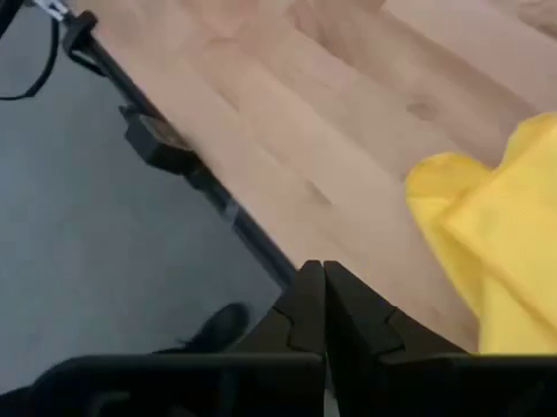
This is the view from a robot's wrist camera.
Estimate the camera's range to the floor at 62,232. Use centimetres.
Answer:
From the viewpoint of this photo, the floor at 62,232 is 182.9 centimetres away.
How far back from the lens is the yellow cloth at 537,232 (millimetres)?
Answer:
The distance between the lens and the yellow cloth at 537,232 is 217 millimetres.
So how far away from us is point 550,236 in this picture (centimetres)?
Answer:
Seen from the camera, point 550,236 lies at a depth of 21.4 centimetres.
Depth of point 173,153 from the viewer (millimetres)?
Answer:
The camera sees point 173,153 at a depth of 341 millimetres.
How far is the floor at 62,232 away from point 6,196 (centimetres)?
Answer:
Taking depth into account, the floor at 62,232 and point 6,196 are 56.1 centimetres apart.
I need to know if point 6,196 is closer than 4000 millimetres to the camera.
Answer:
Yes.
